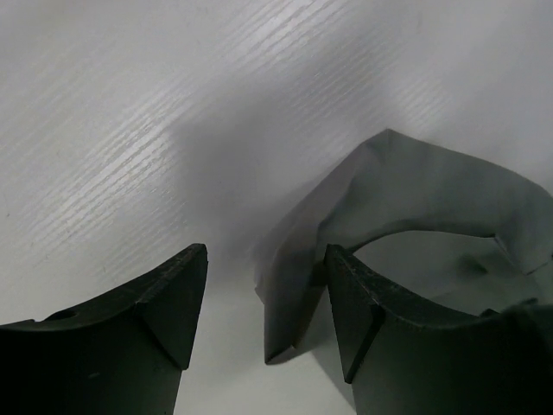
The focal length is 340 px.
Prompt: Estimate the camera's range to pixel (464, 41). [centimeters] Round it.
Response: It's roughly 16 cm from the lens.

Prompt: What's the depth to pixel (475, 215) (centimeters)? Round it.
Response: Its depth is about 19 cm.

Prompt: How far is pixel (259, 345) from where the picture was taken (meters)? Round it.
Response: About 0.20 m.

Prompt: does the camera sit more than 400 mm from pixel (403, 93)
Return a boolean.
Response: false

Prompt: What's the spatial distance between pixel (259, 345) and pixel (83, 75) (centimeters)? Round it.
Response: Close to 16 cm.

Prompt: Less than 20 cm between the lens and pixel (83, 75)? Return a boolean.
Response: true

